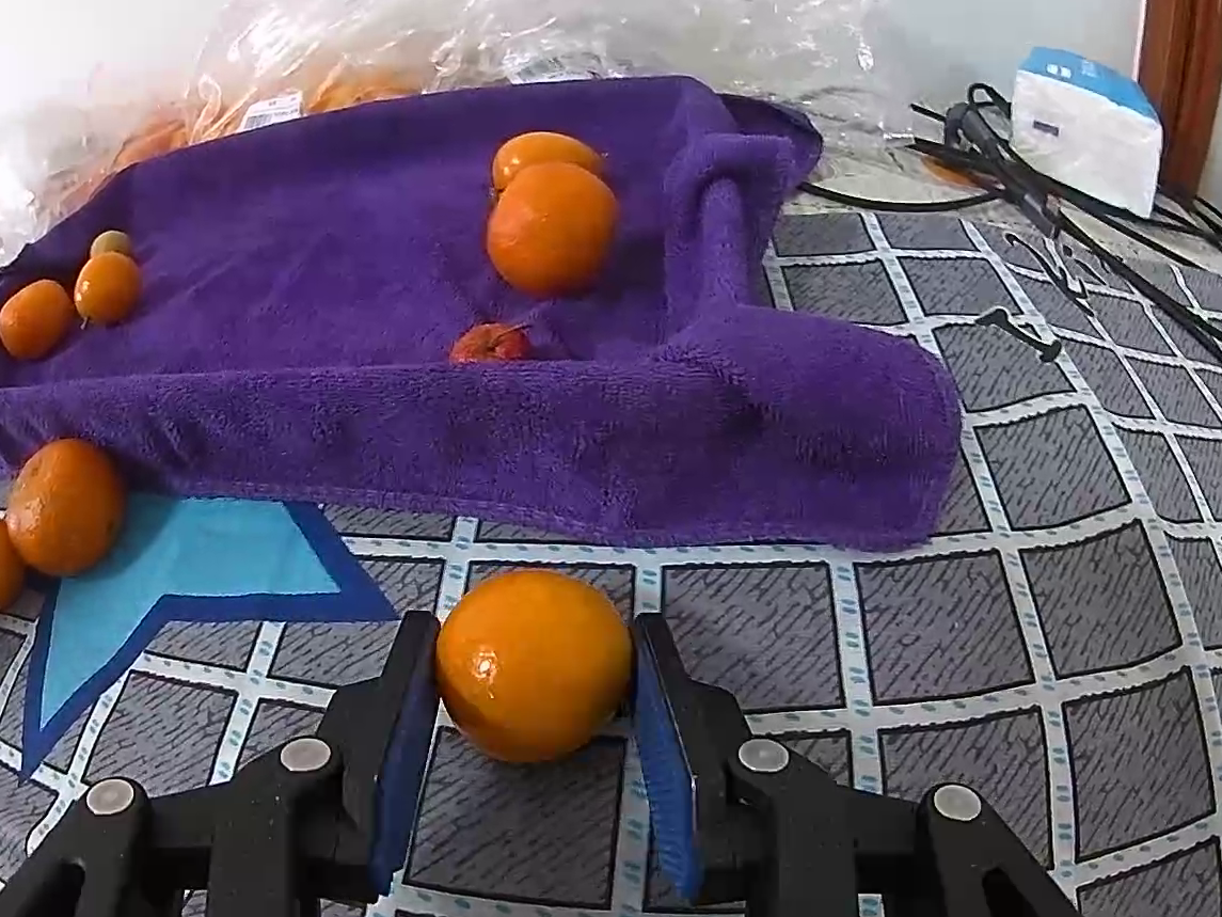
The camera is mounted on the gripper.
Which way should the purple towel near column 316, row 269 slide to get closer to the centre of the photo, left or right?
right
If the purple towel near column 316, row 269 must end up exactly halfway across the photo, which way does it travel, left or right?
right
